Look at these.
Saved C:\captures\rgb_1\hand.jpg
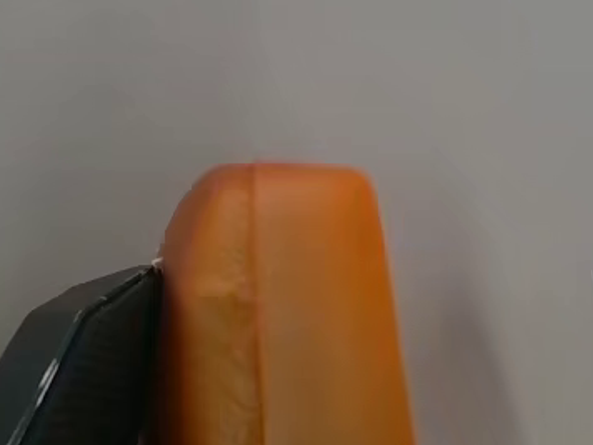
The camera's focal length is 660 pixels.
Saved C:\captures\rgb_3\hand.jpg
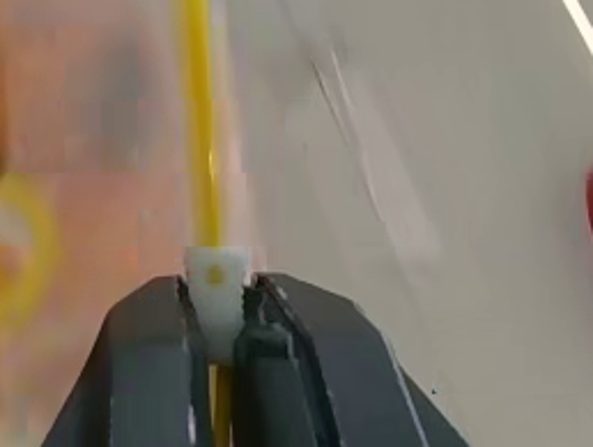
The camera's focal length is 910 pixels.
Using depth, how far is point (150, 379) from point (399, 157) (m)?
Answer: 0.265
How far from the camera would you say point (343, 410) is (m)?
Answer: 0.070
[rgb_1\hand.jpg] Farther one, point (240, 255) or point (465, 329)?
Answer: point (465, 329)
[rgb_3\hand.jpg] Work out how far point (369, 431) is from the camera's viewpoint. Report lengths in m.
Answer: 0.069
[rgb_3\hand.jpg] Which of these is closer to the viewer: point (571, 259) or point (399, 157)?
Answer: point (399, 157)
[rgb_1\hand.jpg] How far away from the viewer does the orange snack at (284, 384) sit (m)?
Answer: 0.078
